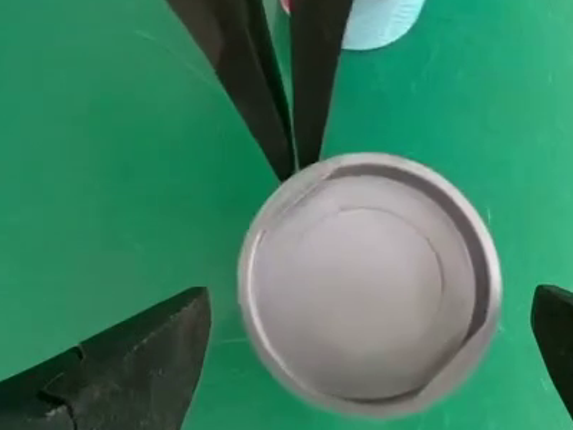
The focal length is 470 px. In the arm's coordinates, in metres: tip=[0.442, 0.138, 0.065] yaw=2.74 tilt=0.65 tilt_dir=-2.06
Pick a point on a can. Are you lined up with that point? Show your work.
Can: pixel (371, 287)
Going straight down, the gripper lands at: (382, 316)
Offset right in the picture ≈ -0.003 m
Offset up in the picture ≈ 0.007 m
Picture right, in the arm's axes = (cos(yaw), sin(yaw)) = (cos(2.74), sin(2.74)) = (-0.920, 0.391)
Picture up, in the arm's axes = (-sin(yaw), cos(yaw)) = (-0.391, -0.920)
Move = offset right × picture right + offset up × picture up = -0.003 × (-0.920, 0.391) + 0.007 × (-0.391, -0.920) = (0.000, -0.008) m
New position = tip + move = (0.442, 0.138) + (0.000, -0.008) = (0.442, 0.130) m
Length of the move = √(0.000² + (-0.008)²) = 0.008 m
Lined up (within 0.02 m)? 0.008 < 0.02, so yes
